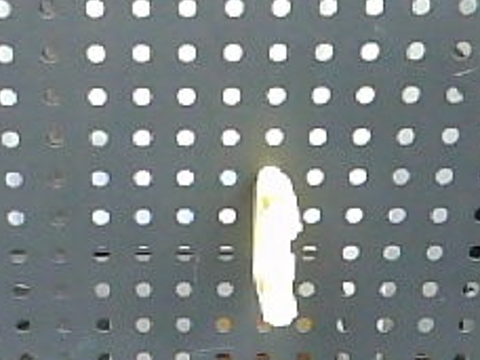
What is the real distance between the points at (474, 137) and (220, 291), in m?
0.110
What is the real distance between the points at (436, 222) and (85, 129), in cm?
13.5
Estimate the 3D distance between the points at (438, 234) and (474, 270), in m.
0.023
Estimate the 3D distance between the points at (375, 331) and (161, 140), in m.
0.116
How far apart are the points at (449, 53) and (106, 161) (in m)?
0.127
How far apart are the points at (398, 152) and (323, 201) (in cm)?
3.2
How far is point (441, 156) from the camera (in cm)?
37.4
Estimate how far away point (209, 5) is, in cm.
35.0
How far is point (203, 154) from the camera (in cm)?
37.5
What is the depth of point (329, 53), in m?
0.359
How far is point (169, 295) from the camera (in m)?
0.404
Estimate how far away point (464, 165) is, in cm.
37.8
